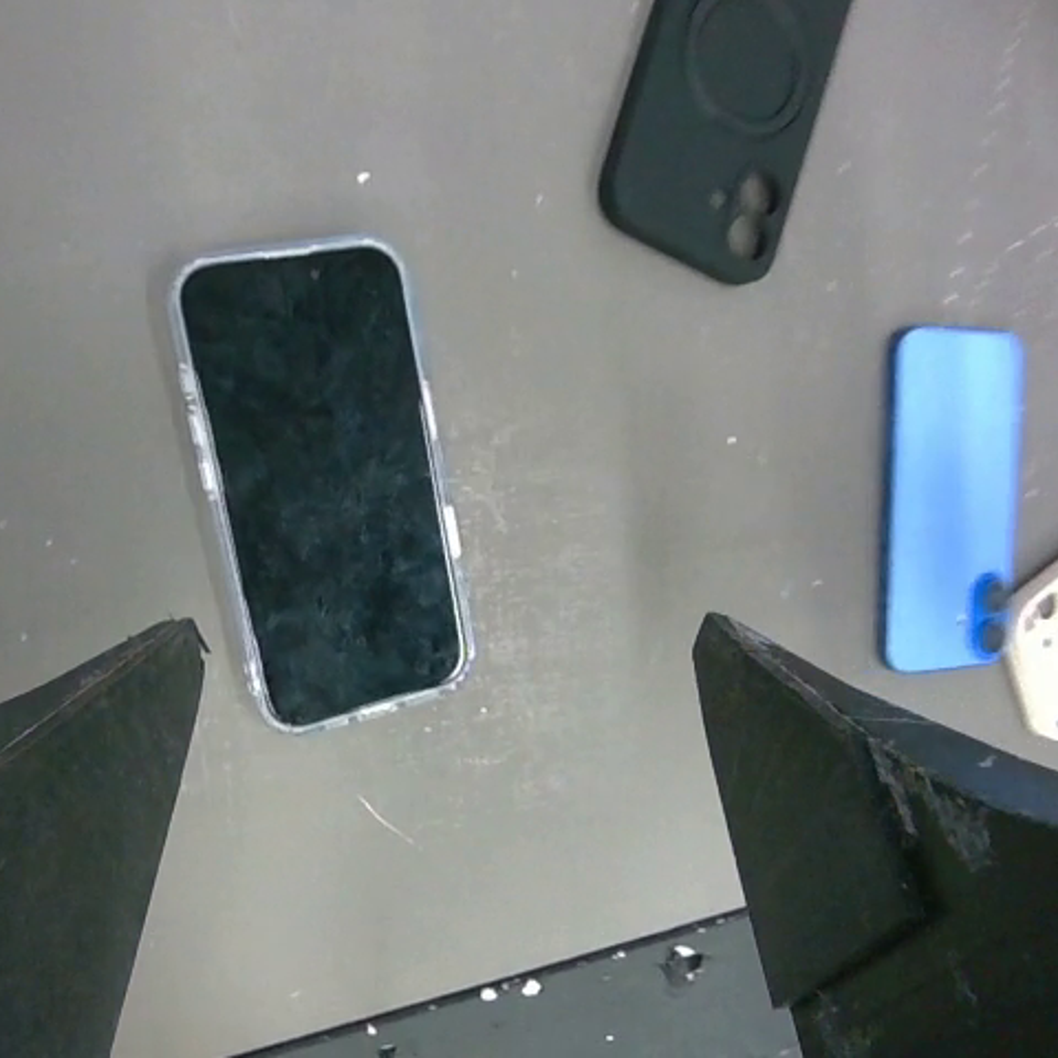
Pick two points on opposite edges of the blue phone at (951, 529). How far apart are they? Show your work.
Actual span ≈ 14.6 cm
Edges: (946, 668), (960, 329)
Span in the image = √((960 − 946)² + (668 − 329)²) = 339 px
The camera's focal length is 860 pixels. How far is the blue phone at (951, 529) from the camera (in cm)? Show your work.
Depth = focal length × actual span ÷ span in the image = 860 × 14.6 ÷ 339 = 37.0 cm
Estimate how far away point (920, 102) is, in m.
0.355
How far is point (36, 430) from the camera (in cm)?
25.0
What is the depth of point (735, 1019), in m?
0.349
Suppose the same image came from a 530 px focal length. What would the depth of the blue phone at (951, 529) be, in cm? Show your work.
Depth = focal length × actual span ÷ span in the image = 530 × 14.6 ÷ 339 = 22.8 cm
